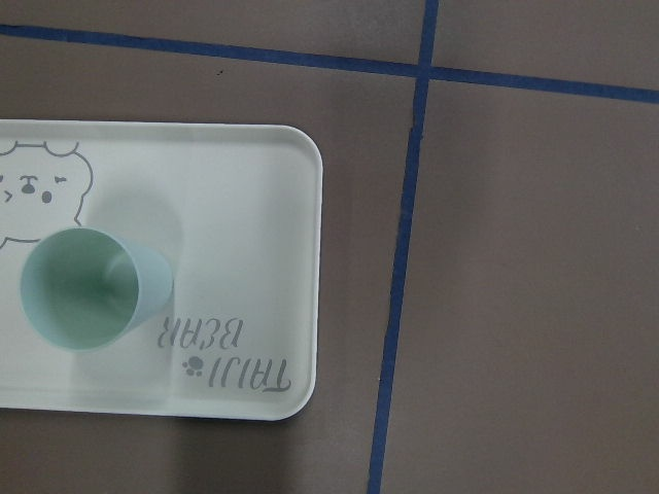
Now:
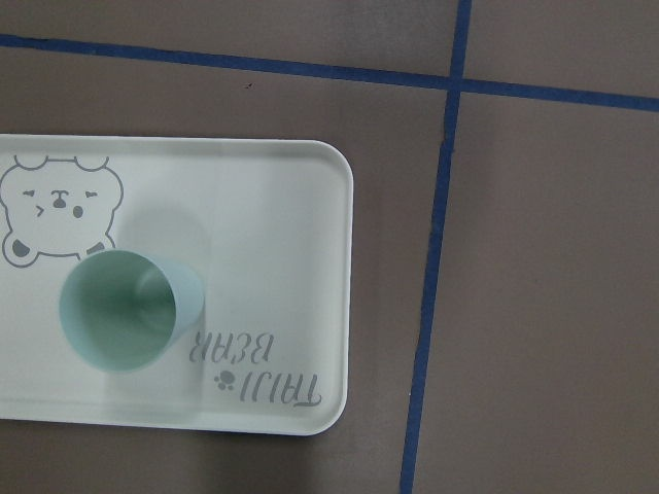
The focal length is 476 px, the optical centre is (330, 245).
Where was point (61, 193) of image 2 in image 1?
[30, 179]
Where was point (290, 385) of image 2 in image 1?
[259, 370]
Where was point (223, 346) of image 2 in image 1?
[192, 331]
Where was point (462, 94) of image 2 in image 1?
[431, 81]
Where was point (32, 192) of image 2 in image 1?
[1, 178]
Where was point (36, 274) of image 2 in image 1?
[4, 259]
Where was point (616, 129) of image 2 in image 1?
[581, 116]
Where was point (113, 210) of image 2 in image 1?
[83, 195]
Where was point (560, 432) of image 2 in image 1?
[528, 417]
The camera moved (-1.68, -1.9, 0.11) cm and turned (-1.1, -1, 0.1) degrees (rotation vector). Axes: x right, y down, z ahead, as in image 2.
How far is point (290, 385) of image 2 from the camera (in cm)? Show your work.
Match in image 1: (259, 370)
Lens distortion: small
Without the rotation = (259, 370) rotated by (1.1, 1, -0.1) degrees = (268, 360)
Parallax in y = 360 − 385 = -25 px
Pixels from centre = 360 − 245 = 115 px
Depth = (focal length × move down − pixels from centre × move ahead) ÷ parallax = (476 × (-1.9) − 115 × 0.11) ÷ (-25) = (-904.4 − 12.65) ÷ (-25) = -917.05 ÷ (-25) = 36.7 cm
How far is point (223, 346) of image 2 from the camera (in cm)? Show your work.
Match in image 1: (192, 331)
Lens distortion: small
Without the rotation = (192, 331) rotated by (1.1, 1, -0.1) degrees = (202, 321)
Parallax in y = 321 − 346 = -25 px
Pixels from centre = 321 − 245 = 76 px
Depth = (focal length × move down − pixels from centre × move ahead) ÷ parallax = (476 × (-1.9) − 76 × 0.11) ÷ (-25) = (-904.4 − 8.36) ÷ (-25) = -912.76 ÷ (-25) = 36.5 cm
